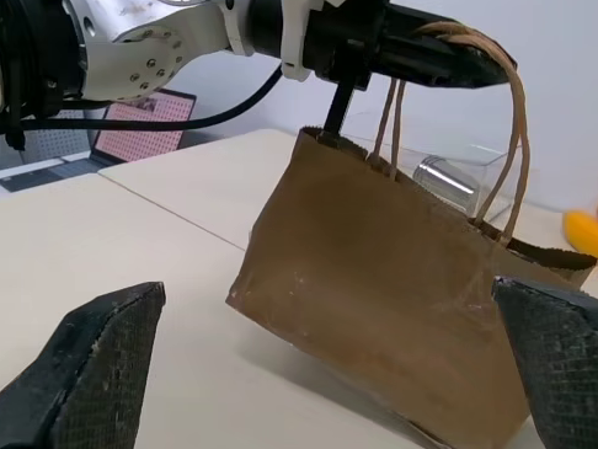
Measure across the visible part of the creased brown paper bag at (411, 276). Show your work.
Actual size ≈ 12.6 cm
Edge pixels: (359, 386), (446, 205)
Size in the image = √((446 - 359)² + (386 - 205)²) = 201 px
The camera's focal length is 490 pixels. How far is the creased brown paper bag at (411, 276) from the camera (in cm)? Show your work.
Distance = focal length × actual size / size in the image = 490 × 12.6 / 201 = 30.7 cm
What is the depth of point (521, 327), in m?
0.09
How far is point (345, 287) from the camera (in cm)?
31.5
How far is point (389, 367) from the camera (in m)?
0.31
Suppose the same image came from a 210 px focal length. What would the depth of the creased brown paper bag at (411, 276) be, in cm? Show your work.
Distance = focal length × actual size / size in the image = 210 × 12.6 / 201 = 13.2 cm
